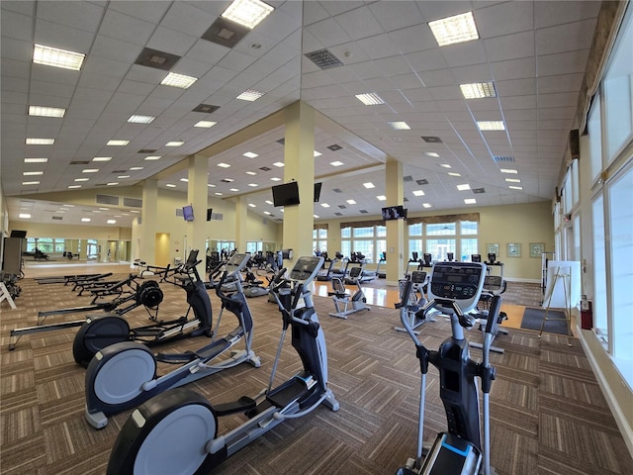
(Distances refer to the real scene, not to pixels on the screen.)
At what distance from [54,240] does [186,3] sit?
1046 inches

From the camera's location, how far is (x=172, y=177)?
1363 centimetres

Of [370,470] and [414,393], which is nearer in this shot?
[370,470]

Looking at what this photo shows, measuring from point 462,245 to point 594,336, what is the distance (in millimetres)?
12498

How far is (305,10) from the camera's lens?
3.59 metres

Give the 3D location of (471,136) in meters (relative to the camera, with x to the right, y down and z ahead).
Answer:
(3.27, -2.14, 6.17)

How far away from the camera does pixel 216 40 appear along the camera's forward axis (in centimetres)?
382

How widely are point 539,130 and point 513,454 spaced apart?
5.44 m

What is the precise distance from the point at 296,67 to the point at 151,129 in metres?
3.84

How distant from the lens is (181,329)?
12.8 ft

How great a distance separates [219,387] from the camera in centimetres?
268

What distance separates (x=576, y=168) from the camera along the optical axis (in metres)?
5.02

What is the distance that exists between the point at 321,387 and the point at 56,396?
2.28 metres

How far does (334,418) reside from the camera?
2225mm

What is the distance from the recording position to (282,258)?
6.53 meters

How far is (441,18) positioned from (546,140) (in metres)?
3.89

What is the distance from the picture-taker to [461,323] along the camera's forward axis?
1.58 m

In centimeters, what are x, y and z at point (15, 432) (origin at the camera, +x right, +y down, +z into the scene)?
(-207, 134, 201)

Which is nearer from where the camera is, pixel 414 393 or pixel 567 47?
pixel 414 393

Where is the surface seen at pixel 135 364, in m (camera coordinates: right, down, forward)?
(-1.46, 1.03, 2.37)

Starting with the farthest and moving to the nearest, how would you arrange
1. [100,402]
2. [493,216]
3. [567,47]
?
1. [493,216]
2. [567,47]
3. [100,402]

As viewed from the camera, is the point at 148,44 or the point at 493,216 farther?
the point at 493,216

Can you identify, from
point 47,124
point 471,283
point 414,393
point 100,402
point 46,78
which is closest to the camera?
point 471,283
